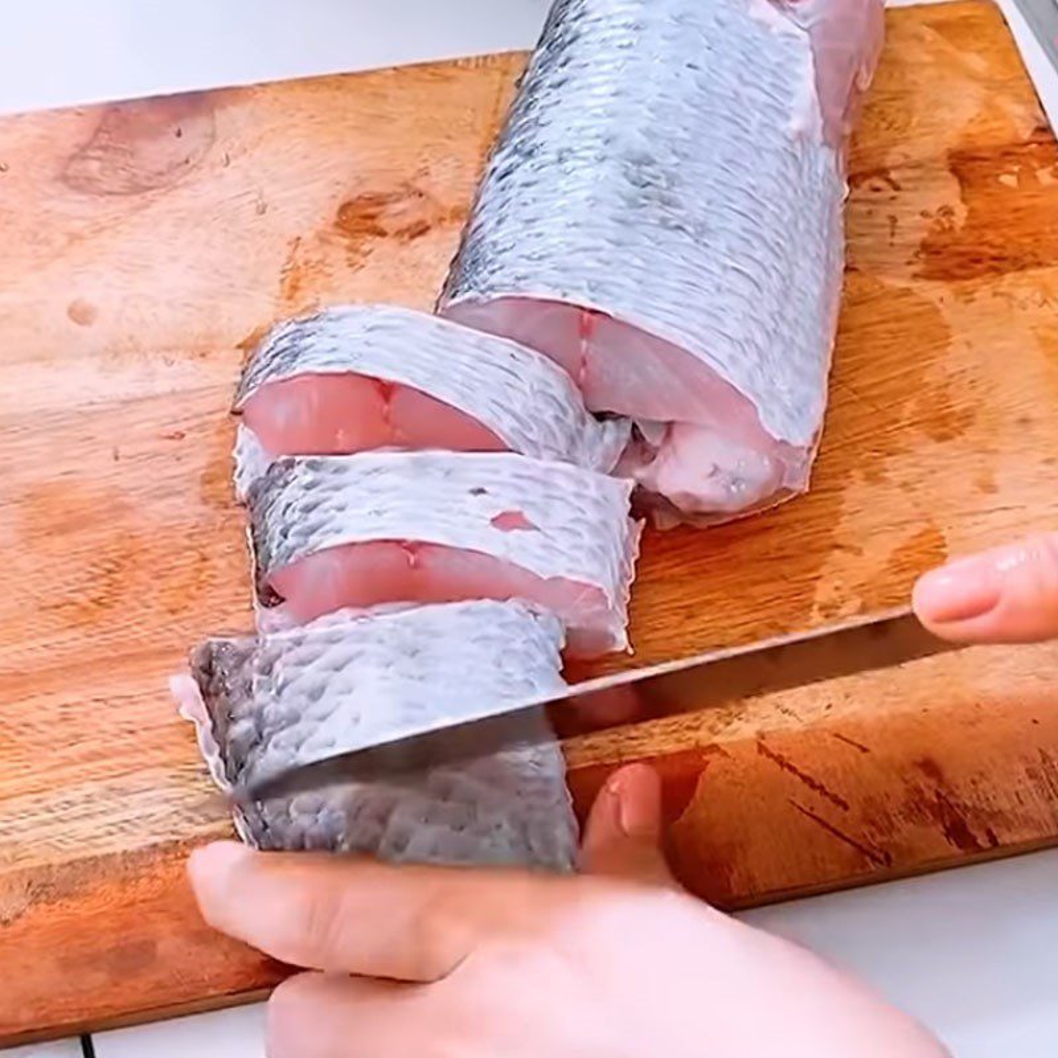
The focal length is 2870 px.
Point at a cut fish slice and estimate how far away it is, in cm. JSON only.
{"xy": [376, 705], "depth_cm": 72.3}
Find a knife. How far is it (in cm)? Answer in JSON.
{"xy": [623, 702], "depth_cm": 69.4}
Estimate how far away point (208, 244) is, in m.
0.907
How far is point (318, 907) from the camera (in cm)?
71.4
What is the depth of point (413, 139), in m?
0.939
